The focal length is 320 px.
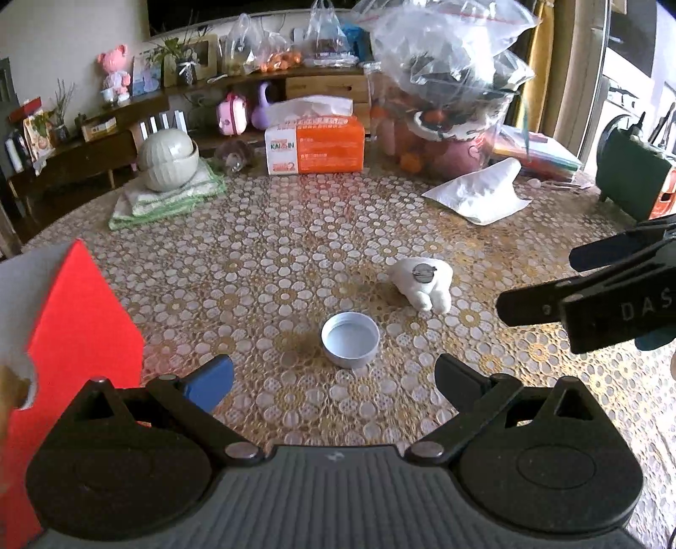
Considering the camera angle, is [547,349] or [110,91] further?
[110,91]

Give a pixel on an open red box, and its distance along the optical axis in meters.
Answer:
(80,321), 0.136 meters

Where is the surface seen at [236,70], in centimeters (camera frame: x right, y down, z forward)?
(-47.1, -101.0, 122.4)

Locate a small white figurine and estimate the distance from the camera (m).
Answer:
(423, 283), 0.236 m

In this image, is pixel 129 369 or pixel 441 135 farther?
pixel 441 135

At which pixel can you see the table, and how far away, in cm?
(296, 237), 31.6 cm

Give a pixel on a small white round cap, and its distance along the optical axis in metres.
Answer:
(351, 338), 0.223 metres

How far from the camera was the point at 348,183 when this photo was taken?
0.394 meters

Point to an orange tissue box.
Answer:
(315, 146)

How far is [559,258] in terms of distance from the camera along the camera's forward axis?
0.296 metres

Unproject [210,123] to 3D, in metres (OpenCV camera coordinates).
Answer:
(-0.721, -0.909, 1.570)

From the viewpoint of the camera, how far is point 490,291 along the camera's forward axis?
10.26 inches

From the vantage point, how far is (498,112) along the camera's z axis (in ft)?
1.113

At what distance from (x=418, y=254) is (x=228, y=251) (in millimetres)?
184

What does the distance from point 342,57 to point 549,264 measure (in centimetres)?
149.5

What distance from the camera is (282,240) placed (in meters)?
0.311

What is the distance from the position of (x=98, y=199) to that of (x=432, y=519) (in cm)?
57.5

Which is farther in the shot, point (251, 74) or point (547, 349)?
point (251, 74)

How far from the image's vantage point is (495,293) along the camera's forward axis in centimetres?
25.8

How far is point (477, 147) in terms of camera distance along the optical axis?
14.64 inches

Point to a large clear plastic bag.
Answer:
[448, 63]

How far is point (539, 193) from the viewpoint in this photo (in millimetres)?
404

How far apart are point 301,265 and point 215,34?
1734 mm
